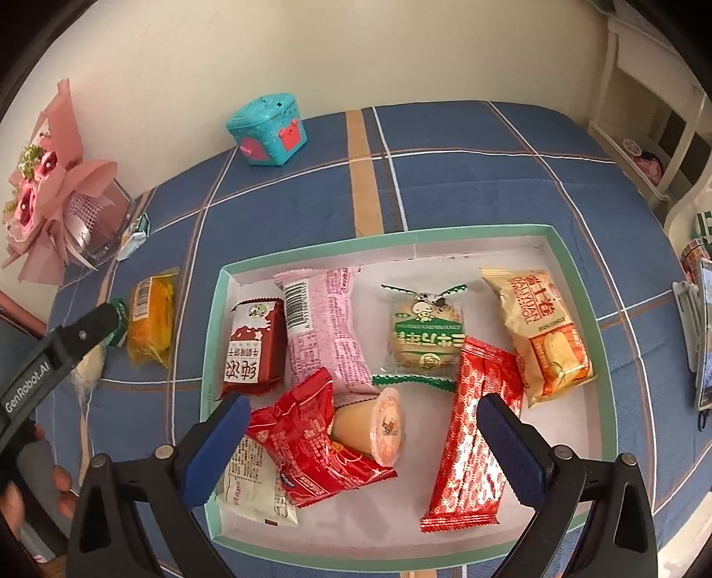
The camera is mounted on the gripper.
nearer item, the surface at x=182, y=409 vs the surface at x=483, y=191:
The surface at x=182, y=409
farther from lens, the surface at x=230, y=95 or the surface at x=231, y=366:
The surface at x=230, y=95
camera range to the surface at x=131, y=313:
207 millimetres
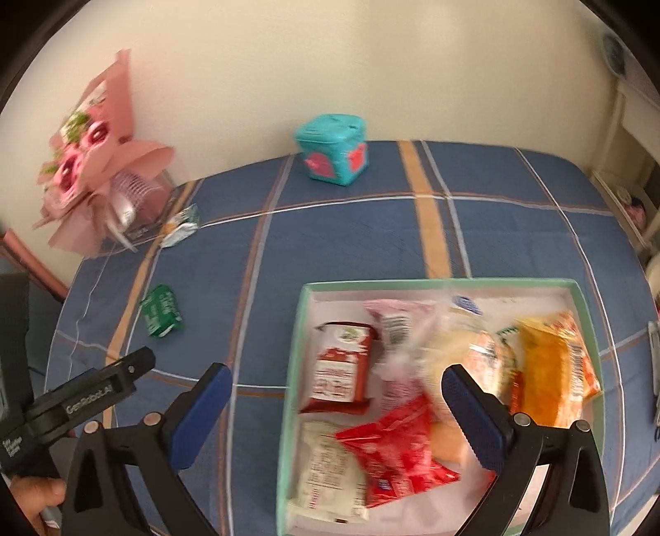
nearer item, the surface at x=400, y=421 vs the surface at x=357, y=297:
The surface at x=400, y=421
farther from lens, the surface at x=239, y=368 or the surface at x=516, y=111:
The surface at x=516, y=111
camera range to the surface at x=263, y=381:
223 millimetres
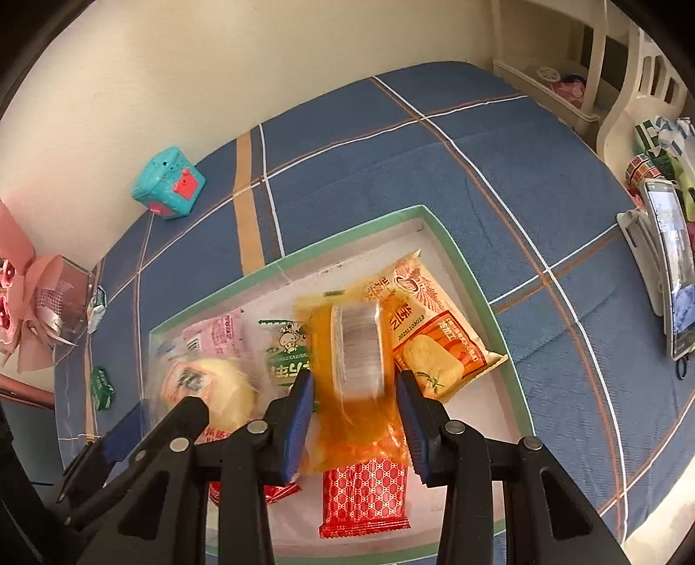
nearer item, the surface at x=417, y=161 vs the surface at x=411, y=304:
The surface at x=411, y=304
farther from lens, the surface at x=506, y=146 or the surface at x=335, y=453:
The surface at x=506, y=146
camera range to the surface at x=214, y=207:
293 millimetres
